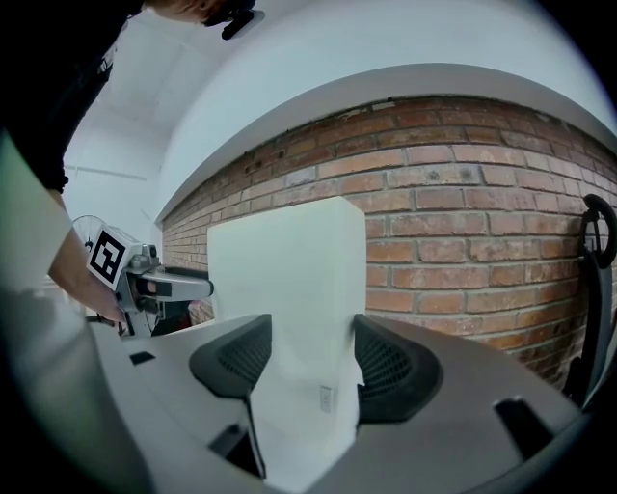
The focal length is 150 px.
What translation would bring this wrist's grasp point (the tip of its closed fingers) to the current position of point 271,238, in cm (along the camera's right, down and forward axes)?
(-2.3, -5.8, 0.3)

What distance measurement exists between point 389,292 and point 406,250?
10.7 cm

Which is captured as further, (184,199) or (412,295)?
(184,199)

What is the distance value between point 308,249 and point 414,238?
0.999 ft

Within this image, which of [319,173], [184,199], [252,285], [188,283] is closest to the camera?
[252,285]

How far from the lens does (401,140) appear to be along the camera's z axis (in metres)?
0.29

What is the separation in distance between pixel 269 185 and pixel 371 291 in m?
0.48

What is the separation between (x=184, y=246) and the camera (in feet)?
3.28

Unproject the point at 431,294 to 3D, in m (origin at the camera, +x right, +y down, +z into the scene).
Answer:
(0.275, 0.113, 0.266)

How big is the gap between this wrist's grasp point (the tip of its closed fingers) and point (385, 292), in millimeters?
289

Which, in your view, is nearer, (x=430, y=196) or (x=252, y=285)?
(x=252, y=285)

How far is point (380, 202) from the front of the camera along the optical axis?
327mm

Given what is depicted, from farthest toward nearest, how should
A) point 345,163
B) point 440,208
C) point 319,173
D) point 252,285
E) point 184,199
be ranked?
point 184,199 > point 319,173 > point 345,163 > point 440,208 > point 252,285

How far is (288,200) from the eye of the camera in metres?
0.46

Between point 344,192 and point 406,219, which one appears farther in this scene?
point 344,192

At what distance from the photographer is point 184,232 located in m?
1.00

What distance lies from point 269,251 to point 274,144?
57.0 centimetres

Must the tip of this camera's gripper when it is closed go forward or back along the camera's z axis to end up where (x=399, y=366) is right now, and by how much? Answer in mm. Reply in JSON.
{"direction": "back", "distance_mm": 62}

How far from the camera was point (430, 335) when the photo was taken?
0.05m

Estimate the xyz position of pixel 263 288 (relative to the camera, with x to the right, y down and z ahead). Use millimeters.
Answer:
(-37, 34, 109)

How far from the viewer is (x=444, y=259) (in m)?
0.25

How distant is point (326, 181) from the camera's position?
1.300ft

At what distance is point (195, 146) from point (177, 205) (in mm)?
910

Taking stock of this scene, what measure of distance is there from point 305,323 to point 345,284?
0.04 metres

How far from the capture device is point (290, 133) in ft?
1.51

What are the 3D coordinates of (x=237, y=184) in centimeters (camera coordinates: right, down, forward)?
(-33.7, -28.1, 60.9)

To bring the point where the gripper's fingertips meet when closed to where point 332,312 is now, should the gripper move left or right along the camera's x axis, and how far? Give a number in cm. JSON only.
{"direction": "right", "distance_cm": 2.1}
